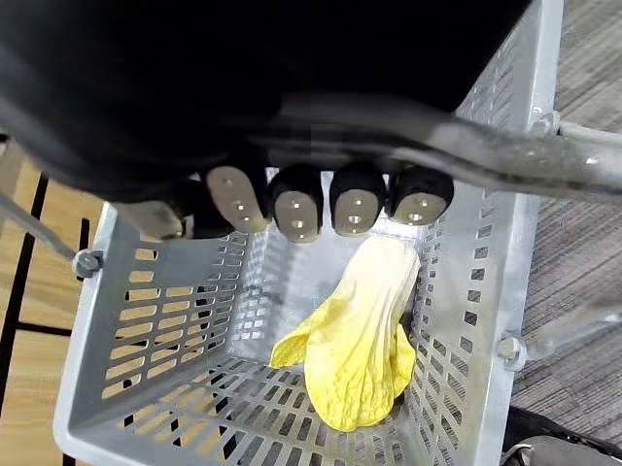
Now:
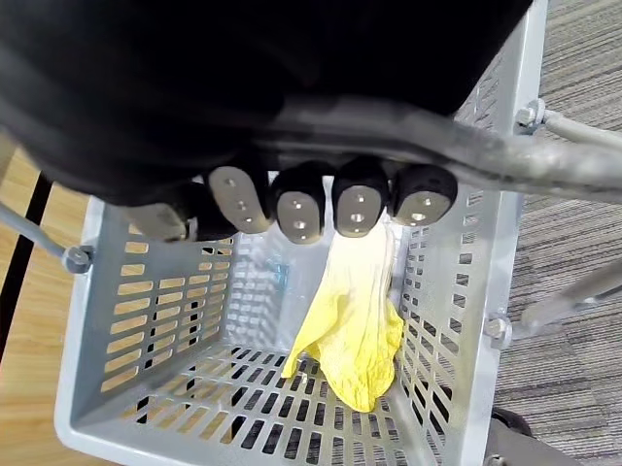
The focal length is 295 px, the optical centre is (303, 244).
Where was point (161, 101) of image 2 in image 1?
on the gripper
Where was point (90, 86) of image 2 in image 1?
on the gripper
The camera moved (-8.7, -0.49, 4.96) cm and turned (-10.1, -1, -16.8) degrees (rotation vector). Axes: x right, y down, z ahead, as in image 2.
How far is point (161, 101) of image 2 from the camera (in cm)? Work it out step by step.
Match in image 1: it moves with the camera, so can't triangulate
Depth ≈ 4.9 cm
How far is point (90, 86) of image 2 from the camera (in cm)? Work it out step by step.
Match in image 1: it moves with the camera, so can't triangulate
Depth ≈ 4.4 cm
